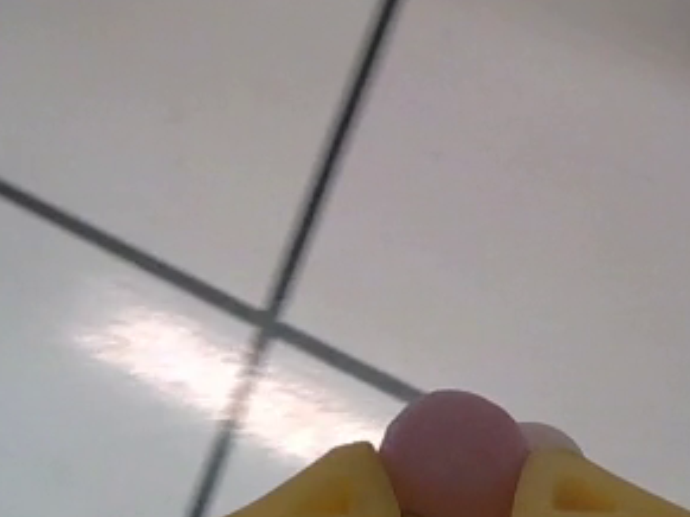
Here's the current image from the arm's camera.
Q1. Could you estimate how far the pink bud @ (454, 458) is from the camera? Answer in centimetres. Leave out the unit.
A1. 8.5

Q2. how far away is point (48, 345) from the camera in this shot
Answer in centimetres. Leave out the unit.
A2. 22.3

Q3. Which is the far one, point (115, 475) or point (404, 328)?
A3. point (115, 475)

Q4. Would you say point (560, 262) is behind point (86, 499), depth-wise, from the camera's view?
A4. No.

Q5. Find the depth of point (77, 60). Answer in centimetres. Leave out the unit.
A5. 20.7

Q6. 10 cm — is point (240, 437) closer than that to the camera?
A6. No.

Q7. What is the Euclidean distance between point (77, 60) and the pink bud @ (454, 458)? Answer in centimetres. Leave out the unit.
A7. 15.2

